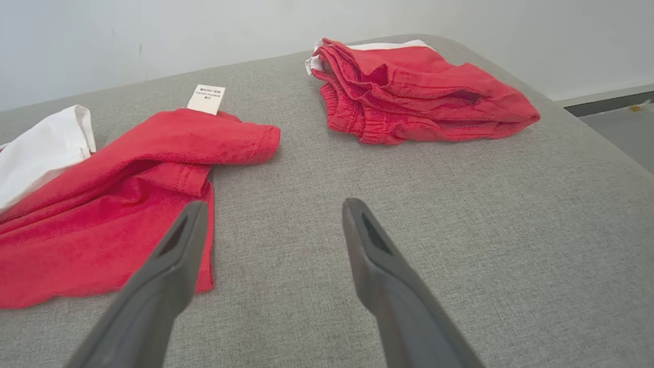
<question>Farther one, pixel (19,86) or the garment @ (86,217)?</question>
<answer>Pixel (19,86).</answer>
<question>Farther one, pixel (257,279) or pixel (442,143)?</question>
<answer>Pixel (442,143).</answer>
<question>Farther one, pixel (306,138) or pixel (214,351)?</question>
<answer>Pixel (306,138).</answer>
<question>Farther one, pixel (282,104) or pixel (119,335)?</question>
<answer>Pixel (282,104).</answer>
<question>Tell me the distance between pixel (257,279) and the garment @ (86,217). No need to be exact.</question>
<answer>~14 cm.</answer>
